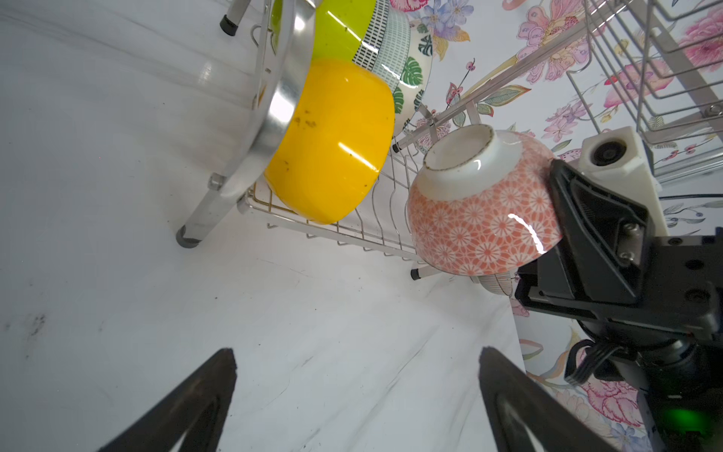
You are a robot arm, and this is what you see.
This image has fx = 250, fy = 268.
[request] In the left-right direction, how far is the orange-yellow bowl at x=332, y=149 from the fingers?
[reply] Something like 1.3 centimetres to the left.
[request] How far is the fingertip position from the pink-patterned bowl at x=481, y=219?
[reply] Distance is 10.9 centimetres.
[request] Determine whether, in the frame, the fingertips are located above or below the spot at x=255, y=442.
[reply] The fingertips appear above the spot at x=255, y=442 in the frame.
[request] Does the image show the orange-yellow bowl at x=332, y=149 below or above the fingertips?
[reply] The orange-yellow bowl at x=332, y=149 appears above the fingertips in the image.
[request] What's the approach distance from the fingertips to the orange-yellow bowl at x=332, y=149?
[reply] I'd say 8.4 centimetres.
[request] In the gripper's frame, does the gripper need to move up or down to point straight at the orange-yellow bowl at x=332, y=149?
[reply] It's up.
